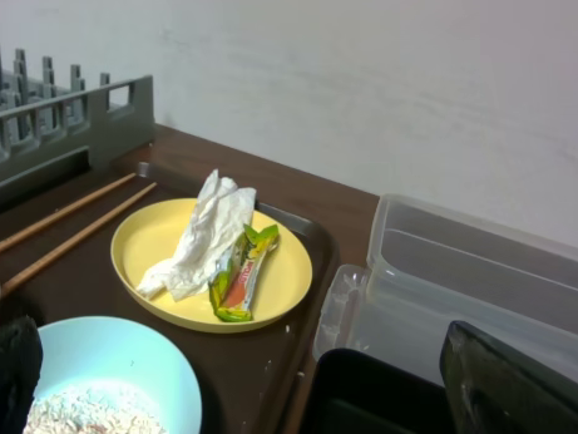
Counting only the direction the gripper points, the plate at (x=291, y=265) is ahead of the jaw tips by 261 millimetres.
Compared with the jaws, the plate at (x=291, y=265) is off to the right.
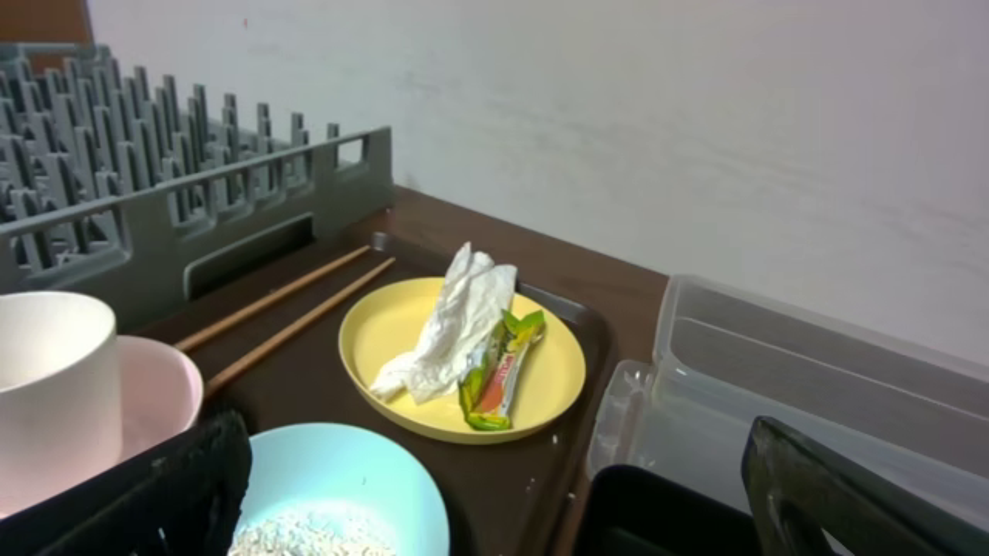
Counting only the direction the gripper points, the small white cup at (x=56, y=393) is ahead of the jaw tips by 93 millimetres.
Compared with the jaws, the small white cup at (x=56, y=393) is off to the left.
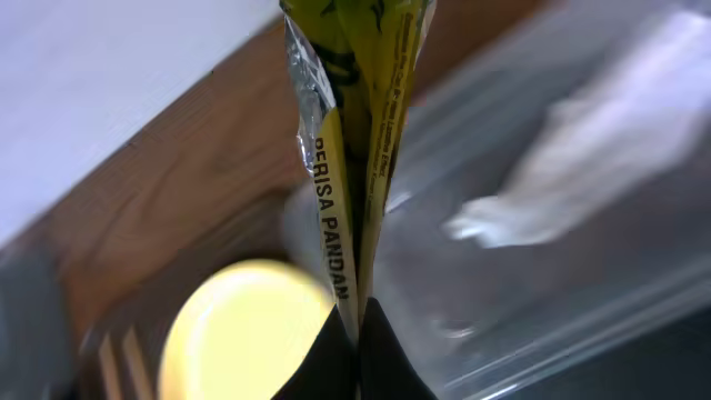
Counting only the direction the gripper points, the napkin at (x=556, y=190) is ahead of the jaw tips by 133 millimetres.
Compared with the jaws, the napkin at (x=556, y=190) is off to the right.
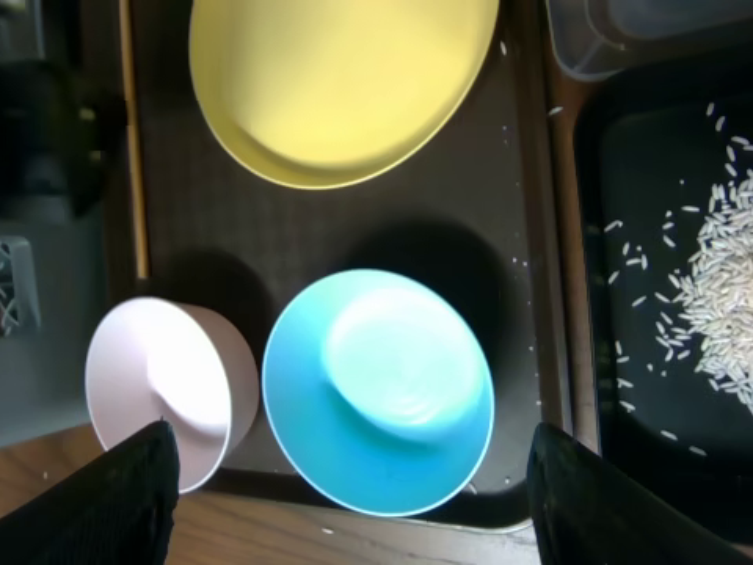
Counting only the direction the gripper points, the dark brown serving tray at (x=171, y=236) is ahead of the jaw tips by 261 millimetres.
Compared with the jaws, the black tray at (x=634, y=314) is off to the right.
